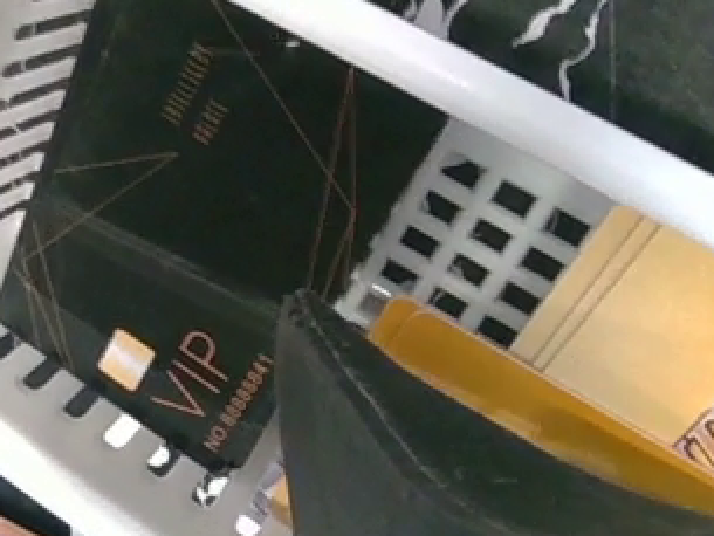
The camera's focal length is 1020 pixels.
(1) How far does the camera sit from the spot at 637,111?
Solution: I'd say 6.7 inches.
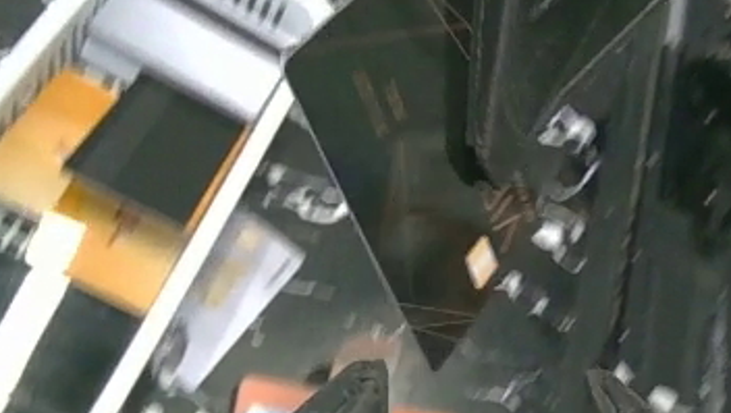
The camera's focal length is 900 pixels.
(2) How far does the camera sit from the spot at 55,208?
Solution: I'd say 15.8 inches.
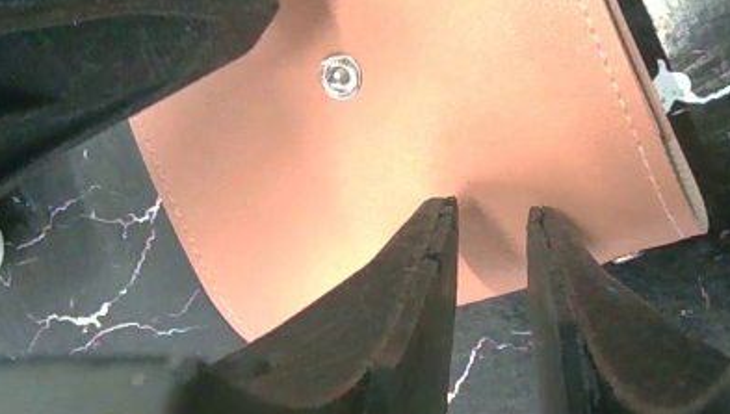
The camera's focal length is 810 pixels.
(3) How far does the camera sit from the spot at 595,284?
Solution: I'd say 3.9 inches.
